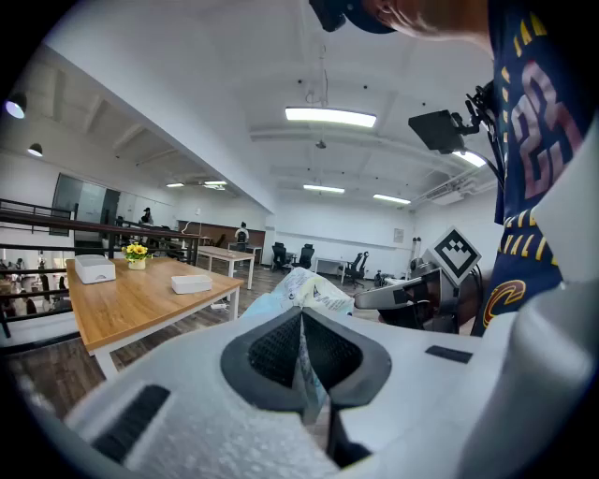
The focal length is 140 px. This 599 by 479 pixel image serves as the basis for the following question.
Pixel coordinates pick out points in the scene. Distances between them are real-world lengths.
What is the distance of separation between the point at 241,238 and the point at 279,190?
2.39m

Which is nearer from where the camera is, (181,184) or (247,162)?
(247,162)

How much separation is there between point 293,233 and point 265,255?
4.656 feet

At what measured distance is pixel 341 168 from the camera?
12.461ft

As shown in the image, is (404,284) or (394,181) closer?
(404,284)

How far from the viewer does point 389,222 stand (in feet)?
16.32

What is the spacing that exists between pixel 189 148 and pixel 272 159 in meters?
2.70

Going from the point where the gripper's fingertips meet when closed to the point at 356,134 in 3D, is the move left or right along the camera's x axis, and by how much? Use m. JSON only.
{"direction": "right", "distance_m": 1.158}

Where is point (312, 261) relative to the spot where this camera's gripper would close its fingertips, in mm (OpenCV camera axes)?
(493, 838, 5134)

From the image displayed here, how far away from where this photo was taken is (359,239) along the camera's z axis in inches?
199.67

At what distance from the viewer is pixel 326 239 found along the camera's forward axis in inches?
205.62

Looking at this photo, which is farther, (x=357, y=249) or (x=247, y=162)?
(x=357, y=249)

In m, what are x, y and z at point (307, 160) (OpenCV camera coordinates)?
(0.241, -2.177, 3.654)

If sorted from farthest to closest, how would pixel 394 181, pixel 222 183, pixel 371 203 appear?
1. pixel 371 203
2. pixel 222 183
3. pixel 394 181

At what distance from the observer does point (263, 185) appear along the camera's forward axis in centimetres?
408.0

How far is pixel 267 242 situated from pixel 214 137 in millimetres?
4079

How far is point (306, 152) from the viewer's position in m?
3.31

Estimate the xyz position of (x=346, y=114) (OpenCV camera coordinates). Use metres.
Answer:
(0.614, -1.584, 1.410)

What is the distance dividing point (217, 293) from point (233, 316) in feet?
1.24

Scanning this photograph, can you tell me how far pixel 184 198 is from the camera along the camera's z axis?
5935mm

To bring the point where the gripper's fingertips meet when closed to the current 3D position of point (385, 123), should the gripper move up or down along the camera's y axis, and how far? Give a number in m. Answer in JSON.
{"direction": "up", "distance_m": 2.199}

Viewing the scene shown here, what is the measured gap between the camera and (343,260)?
4831 millimetres

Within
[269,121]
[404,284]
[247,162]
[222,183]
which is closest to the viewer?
[404,284]

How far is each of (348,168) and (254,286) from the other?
13.199ft

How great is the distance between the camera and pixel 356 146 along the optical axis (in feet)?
8.35

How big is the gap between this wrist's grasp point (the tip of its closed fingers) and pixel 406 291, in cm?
14.5

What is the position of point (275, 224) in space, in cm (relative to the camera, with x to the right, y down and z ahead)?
(-90.9, -50.8, 545.4)
